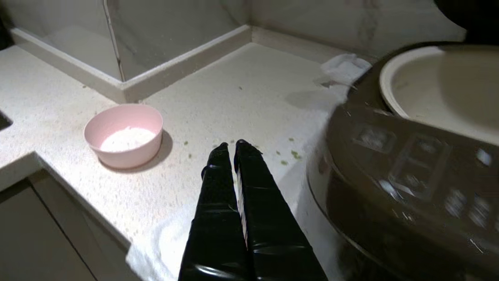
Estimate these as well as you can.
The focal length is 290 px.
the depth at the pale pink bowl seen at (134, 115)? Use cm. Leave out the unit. 49.8
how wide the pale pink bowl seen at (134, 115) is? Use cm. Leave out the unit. 12.1
